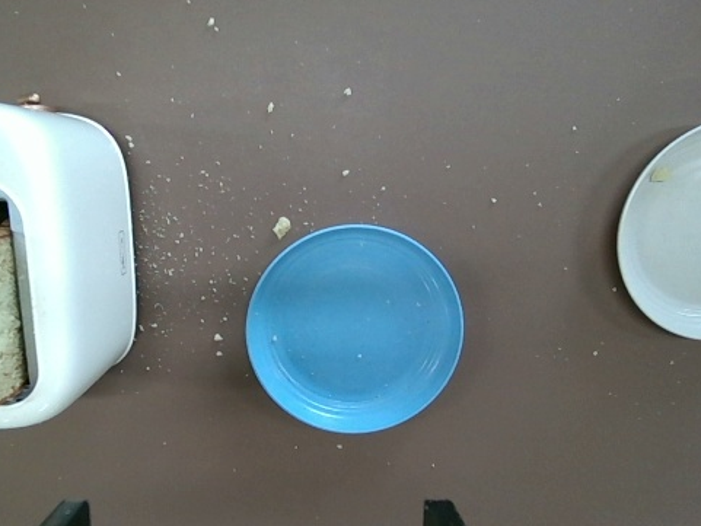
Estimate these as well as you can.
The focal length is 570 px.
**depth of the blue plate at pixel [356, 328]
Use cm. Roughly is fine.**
Its depth is about 53 cm.

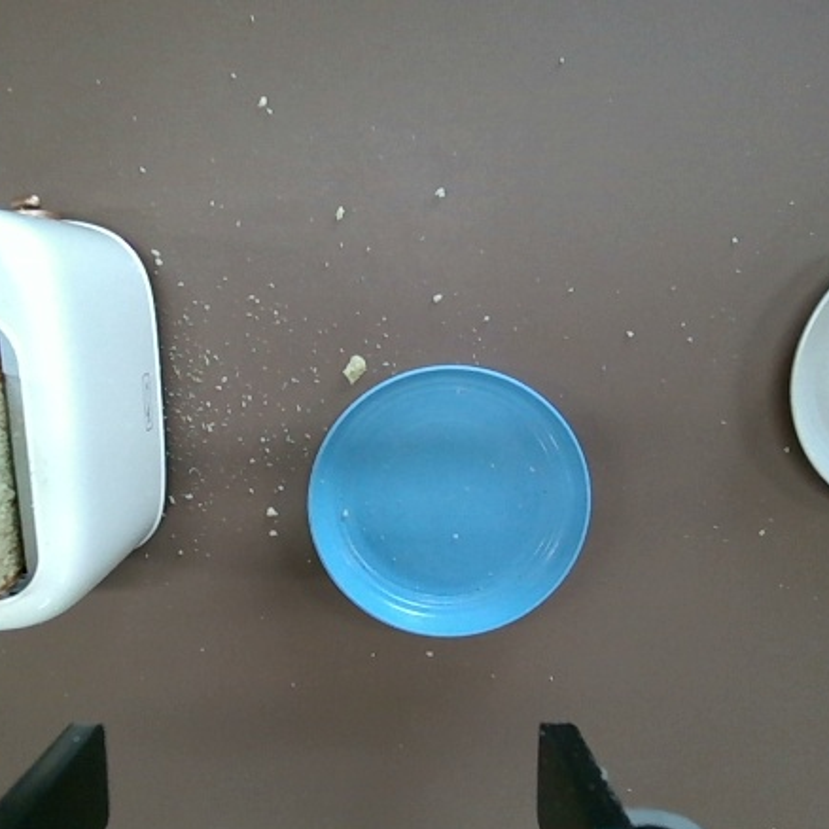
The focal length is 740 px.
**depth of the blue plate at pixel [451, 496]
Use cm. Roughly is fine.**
Its depth is about 53 cm.

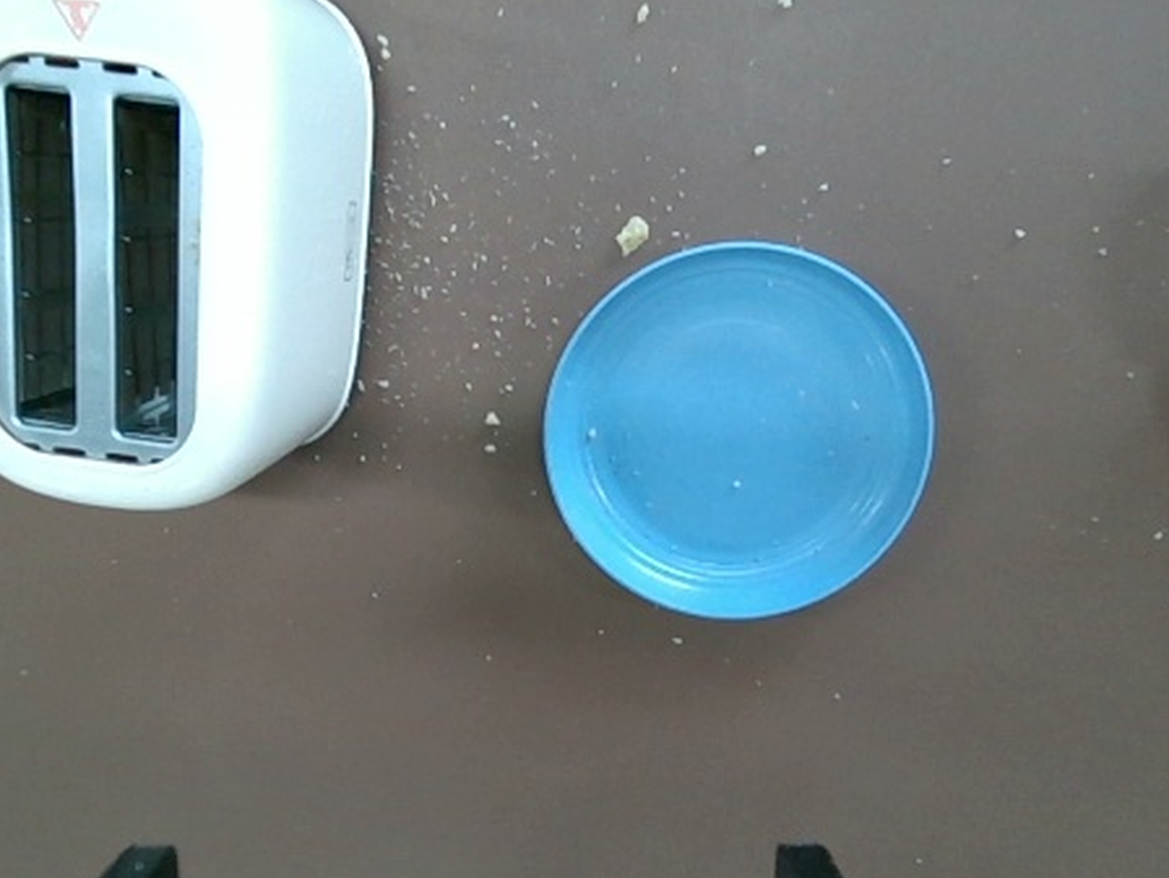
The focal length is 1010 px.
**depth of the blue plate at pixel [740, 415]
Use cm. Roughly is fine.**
Its depth is about 53 cm.

